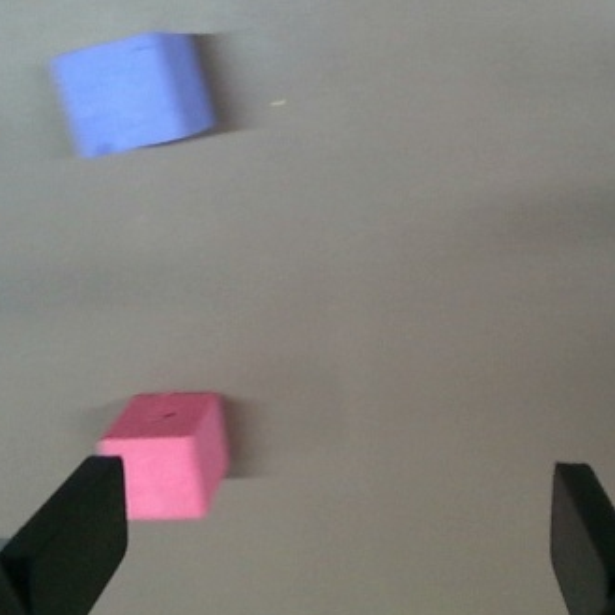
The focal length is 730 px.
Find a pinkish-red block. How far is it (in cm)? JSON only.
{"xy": [169, 455], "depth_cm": 45.4}
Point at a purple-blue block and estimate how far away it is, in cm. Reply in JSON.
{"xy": [131, 94], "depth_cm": 39.7}
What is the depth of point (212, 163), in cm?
46.5
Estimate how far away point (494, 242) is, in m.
0.469
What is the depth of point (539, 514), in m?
0.519
